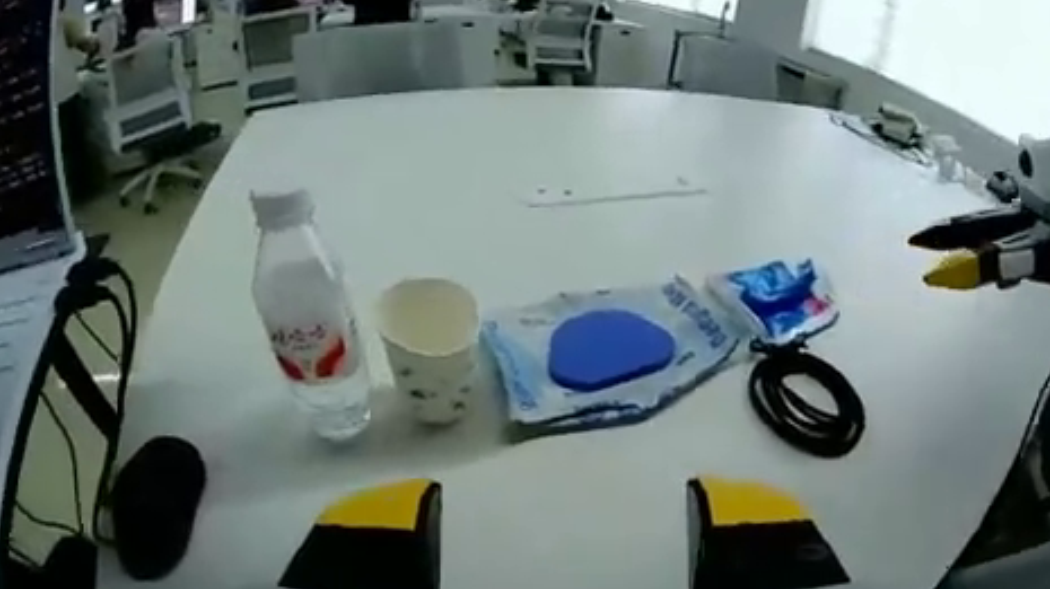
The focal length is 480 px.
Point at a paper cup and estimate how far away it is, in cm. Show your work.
Position in the image: (427, 314)
Opposite edges: (427, 278), (427, 423)
Size in pixels = 423 - 278 = 145 px
Real size ~ 9.6 cm
Depth = focal length * real size / size in pixels = 480 * 9.6 / 145 = 31.8 cm
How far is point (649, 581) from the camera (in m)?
0.23
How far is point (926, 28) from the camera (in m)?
1.74
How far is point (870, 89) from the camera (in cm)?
215.1
